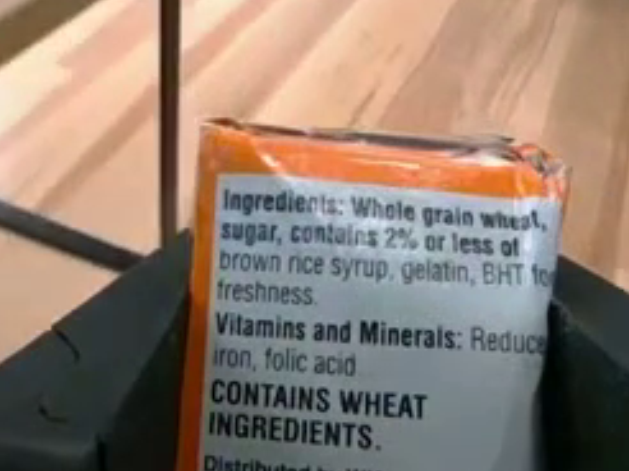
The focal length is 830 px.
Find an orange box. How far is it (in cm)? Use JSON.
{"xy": [374, 254], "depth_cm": 8.2}
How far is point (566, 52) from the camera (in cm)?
50.2
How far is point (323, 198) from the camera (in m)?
0.083
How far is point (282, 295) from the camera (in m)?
0.082
